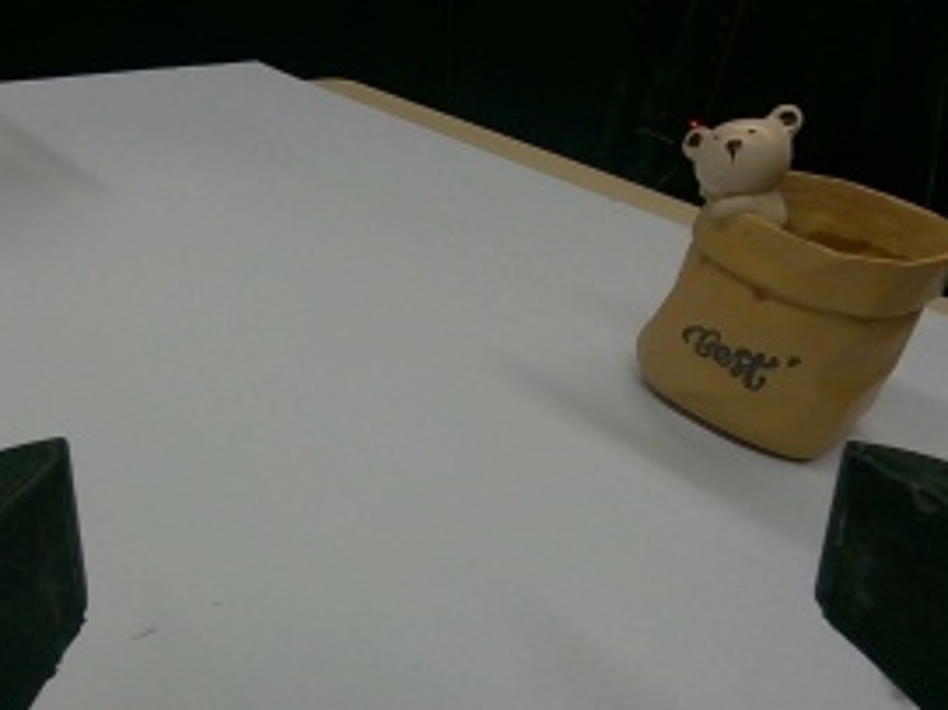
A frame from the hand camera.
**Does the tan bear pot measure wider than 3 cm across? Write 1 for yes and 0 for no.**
1

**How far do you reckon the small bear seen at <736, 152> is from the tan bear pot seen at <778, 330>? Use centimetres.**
Roughly 6 cm

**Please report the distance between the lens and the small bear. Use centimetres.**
Roughly 23 cm

